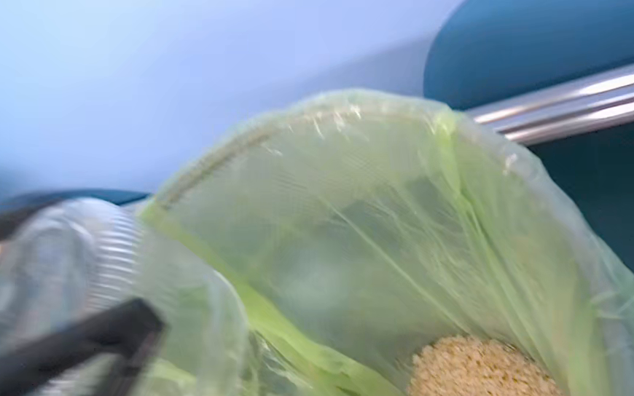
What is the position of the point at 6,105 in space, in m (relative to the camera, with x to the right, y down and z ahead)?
(-0.342, -0.091, 0.576)

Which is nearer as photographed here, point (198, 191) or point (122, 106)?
point (198, 191)

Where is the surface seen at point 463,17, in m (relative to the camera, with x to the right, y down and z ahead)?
(0.121, -0.135, 0.410)

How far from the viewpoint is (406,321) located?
37.6 cm

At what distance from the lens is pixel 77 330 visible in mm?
129

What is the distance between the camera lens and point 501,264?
0.821ft

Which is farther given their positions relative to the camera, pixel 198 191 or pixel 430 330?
pixel 430 330

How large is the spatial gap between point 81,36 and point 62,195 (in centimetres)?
30.5

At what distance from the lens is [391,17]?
0.422 m

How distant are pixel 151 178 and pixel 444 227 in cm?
48.1

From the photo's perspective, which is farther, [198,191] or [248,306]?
[248,306]

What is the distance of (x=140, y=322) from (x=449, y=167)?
0.141 metres

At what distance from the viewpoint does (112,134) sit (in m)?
0.594

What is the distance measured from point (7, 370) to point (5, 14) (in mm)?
452

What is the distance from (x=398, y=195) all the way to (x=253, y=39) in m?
0.256

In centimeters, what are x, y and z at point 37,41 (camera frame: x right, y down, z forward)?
(-26.2, -13.4, 49.5)

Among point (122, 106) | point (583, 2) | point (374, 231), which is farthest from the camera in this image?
point (122, 106)

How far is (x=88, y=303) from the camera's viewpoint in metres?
0.143

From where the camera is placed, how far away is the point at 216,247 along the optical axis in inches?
11.33

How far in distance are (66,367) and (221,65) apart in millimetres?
397

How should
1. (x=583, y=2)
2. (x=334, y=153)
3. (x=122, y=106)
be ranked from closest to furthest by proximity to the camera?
(x=334, y=153) → (x=583, y=2) → (x=122, y=106)

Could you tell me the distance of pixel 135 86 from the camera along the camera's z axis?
529 millimetres

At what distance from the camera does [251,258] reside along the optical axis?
0.300m
